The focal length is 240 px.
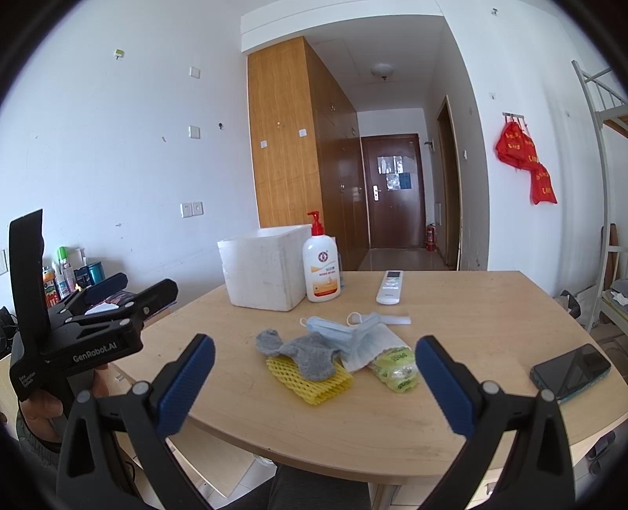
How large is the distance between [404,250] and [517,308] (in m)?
3.70

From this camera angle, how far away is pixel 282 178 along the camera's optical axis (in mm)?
1877

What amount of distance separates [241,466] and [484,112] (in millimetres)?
2386

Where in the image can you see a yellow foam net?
(315,393)

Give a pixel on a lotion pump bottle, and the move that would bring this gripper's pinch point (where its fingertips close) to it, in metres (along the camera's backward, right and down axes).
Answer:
[321, 270], offset (-0.387, 0.013, -0.030)

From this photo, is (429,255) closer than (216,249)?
No

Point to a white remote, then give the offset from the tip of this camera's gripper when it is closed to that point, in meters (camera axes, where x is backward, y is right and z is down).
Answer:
[389, 287], offset (-0.391, 0.165, 0.008)

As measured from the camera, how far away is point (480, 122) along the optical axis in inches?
45.06

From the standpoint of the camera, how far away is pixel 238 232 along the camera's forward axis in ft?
5.83

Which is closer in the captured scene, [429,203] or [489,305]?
[489,305]

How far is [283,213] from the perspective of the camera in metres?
1.97

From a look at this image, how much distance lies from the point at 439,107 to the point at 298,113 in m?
1.89

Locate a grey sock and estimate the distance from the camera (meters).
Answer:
(310,351), 0.297 meters

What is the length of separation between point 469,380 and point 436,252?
409.4 centimetres

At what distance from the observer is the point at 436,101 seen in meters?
2.22

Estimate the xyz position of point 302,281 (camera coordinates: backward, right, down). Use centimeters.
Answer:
(-54.7, -2.9, 3.2)

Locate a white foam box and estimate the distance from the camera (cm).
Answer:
[263, 266], 49.1 cm

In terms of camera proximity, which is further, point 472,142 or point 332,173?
point 332,173

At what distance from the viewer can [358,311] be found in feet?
1.54

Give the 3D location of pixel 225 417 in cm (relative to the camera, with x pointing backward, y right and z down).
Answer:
(-23.1, -10.5, 17.8)

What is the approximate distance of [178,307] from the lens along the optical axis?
1.24m

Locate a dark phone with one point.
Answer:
(568, 370)

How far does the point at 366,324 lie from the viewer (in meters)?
0.33
